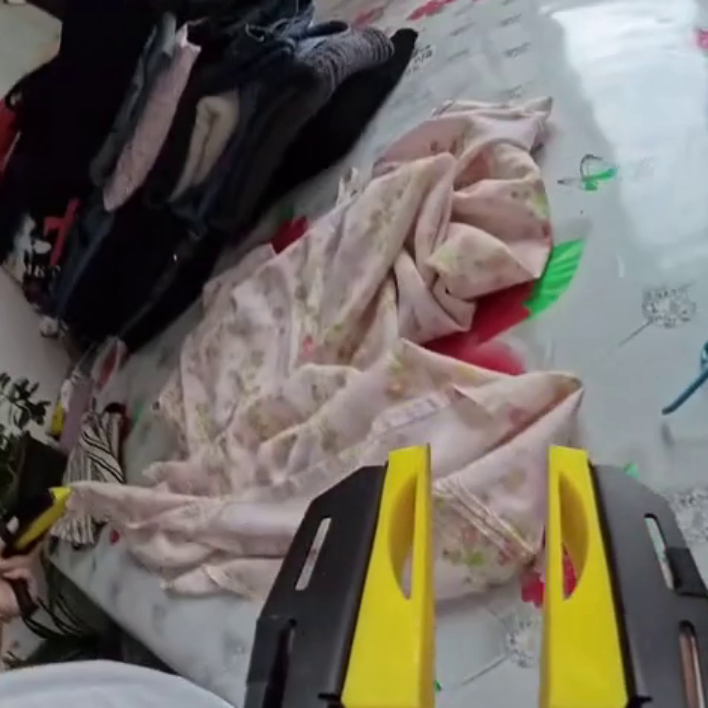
Taking the spot at pixel 621,585 as the reference, the spot at pixel 234,317 is farther away by 496 millimeters.
The picture puts the spot at pixel 256,231 at a depth of 728 millimeters.
The segment joining the spot at pixel 308,662 and the spot at pixel 234,317 has a length of 525 millimeters.
In camera coordinates, the spot at pixel 336,381 has a depth of 365 millimeters.
The camera is separated from the spot at pixel 308,662 by 59 millimeters.
Along the camera's viewing axis, the spot at pixel 576,196 is 311 millimeters out.
The estimated depth of the spot at pixel 383,198 from the camera is 371 millimeters.
